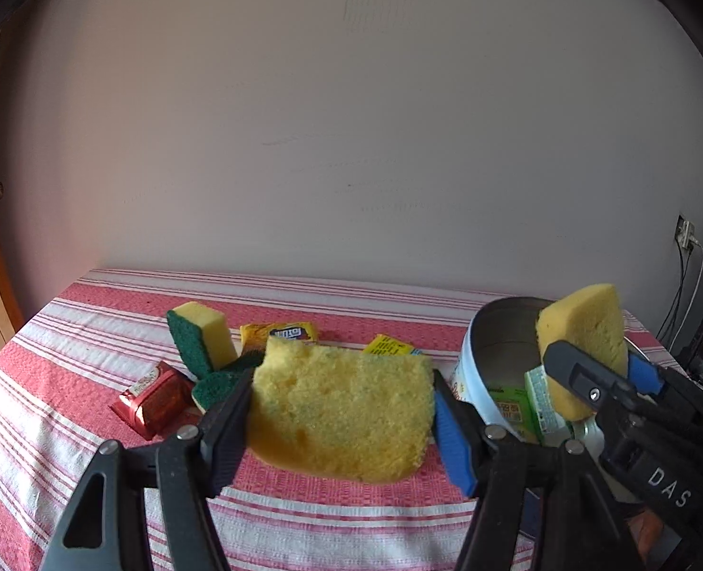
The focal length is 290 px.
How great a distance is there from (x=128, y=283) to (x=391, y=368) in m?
0.437

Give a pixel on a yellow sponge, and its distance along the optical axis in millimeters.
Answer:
(344, 407), 93 millimeters

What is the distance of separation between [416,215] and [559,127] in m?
0.294

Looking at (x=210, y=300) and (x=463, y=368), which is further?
(x=210, y=300)

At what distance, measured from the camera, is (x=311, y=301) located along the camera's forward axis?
36.4cm

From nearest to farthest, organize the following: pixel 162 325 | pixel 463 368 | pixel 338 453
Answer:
pixel 338 453, pixel 463 368, pixel 162 325

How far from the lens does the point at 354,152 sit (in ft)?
1.165

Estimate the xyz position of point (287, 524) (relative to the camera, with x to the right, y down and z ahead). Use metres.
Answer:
(-0.037, 0.141, 0.126)

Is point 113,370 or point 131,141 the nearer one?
point 113,370

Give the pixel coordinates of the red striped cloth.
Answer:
(63,346)

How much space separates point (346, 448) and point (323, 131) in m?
0.363

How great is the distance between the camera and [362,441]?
0.085 m

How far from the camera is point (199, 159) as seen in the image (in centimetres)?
34.4

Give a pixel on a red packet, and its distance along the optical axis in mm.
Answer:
(154, 398), 164 mm

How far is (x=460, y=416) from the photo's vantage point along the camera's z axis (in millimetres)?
83

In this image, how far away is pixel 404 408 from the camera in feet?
0.306

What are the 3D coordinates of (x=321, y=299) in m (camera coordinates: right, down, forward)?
(-0.039, 0.018, 0.372)

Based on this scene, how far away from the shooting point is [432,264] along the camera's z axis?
430 mm

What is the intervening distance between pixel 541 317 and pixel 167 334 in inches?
13.00

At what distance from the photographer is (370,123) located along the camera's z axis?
337 mm
